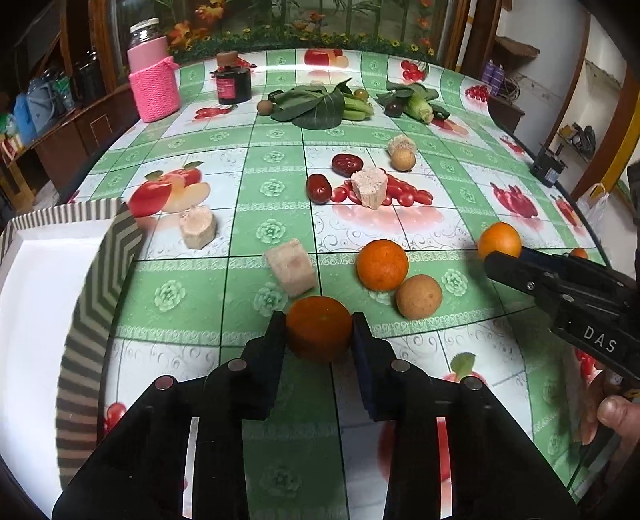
<question>Judging by the photo, is the pink container at [154, 87] more to the left or more to the right than the brown fruit at [419, 297]?</question>
<answer>left</answer>
<question>In the robot's view, is the orange at [381, 262] wider than 1.3 centimeters? Write 1 for yes and 0 for no.</question>
<answer>1</answer>
<question>Reply with right or left: which side of the orange at [381, 262] is the dark jar at [232, 78] on in the image?</question>
<answer>left</answer>
<question>which direction in depth does the orange at [381, 262] travel to get to the pink container at [154, 87]: farther from the camera or closer to it?</question>
<answer>farther</answer>
<question>In the image, to move the orange at [381, 262] to the dark jar at [232, 78], is the direction down or up?</question>
<answer>up</answer>
<question>The brown fruit at [419, 297] is fixed in place. Closer to the camera or farther from it: which way does the pink container at [154, 87] have to go to reach it?</question>
<answer>closer</answer>
